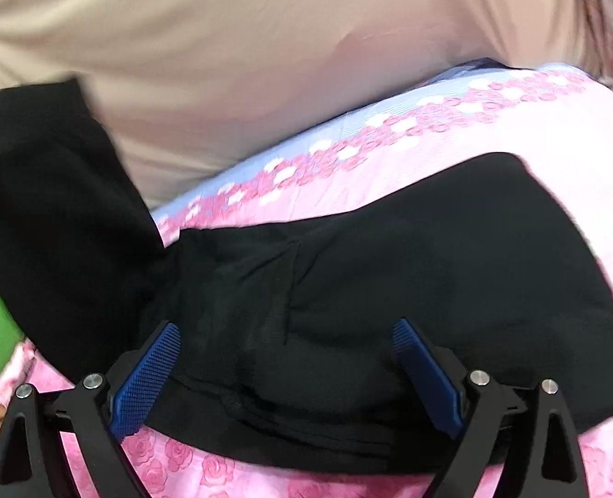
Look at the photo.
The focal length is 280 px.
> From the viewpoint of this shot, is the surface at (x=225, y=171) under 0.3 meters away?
no
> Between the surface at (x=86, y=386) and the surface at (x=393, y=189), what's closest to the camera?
surface at (x=86, y=386)
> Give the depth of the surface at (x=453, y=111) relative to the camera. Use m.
0.33
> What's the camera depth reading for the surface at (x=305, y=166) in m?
0.42
